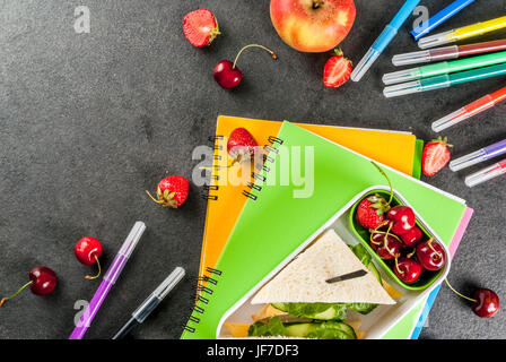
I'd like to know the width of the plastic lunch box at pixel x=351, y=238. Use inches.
about 3.9 inches
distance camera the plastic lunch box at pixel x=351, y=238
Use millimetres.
about 464 millimetres
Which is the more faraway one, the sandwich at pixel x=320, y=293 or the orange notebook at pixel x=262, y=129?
the orange notebook
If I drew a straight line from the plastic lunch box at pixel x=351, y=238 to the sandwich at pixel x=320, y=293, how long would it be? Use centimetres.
about 5.6 centimetres
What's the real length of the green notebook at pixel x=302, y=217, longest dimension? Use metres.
about 0.219 metres
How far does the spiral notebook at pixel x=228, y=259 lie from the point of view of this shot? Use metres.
about 0.483 metres
